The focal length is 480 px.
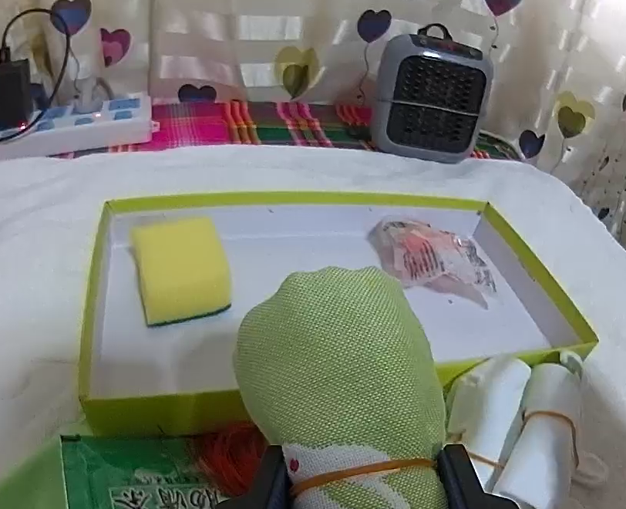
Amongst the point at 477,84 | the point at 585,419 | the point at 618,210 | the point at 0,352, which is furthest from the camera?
the point at 618,210

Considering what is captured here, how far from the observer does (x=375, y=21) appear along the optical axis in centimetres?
50.9

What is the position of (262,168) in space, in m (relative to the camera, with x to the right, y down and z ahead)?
(-0.043, -0.074, 0.400)

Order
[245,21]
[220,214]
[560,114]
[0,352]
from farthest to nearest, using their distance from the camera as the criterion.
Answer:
[560,114] > [245,21] > [220,214] > [0,352]

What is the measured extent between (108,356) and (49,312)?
0.185 ft

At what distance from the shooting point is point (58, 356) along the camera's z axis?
0.726 ft

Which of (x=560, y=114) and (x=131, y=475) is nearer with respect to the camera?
(x=131, y=475)

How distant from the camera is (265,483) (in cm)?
9.4

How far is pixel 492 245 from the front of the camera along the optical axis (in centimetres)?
34.2

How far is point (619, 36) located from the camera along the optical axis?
55.9 cm

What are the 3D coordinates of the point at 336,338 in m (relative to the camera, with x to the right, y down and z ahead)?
(0.006, 0.020, 0.112)

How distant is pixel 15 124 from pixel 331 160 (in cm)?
32.9

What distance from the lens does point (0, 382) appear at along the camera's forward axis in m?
0.201

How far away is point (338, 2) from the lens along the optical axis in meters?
0.493

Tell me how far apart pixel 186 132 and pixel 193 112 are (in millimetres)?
59

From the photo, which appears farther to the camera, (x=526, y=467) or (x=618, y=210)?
(x=618, y=210)

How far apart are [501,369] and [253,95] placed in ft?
1.531

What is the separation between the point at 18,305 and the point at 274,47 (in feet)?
1.346

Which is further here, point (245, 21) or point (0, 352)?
point (245, 21)

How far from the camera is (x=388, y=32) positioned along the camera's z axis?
0.523m

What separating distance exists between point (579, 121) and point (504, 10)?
23.5 cm

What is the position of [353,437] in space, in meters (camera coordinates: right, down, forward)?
(0.009, 0.040, 0.099)

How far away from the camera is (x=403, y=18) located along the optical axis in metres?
0.515
